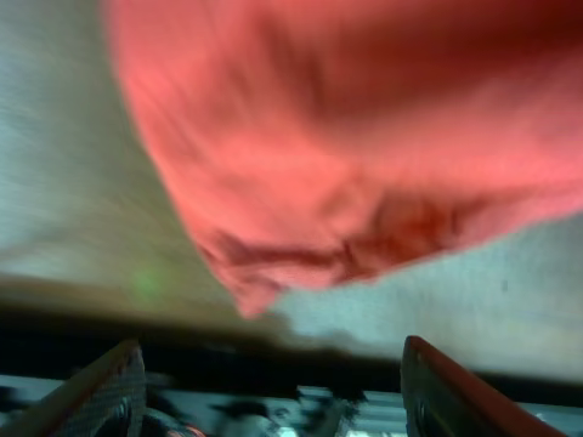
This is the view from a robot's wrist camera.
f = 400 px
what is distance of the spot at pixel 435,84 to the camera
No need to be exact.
approximately 0.14 metres
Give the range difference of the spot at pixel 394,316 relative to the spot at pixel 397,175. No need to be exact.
approximately 0.06 metres
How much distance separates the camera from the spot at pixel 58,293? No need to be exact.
approximately 0.19 metres
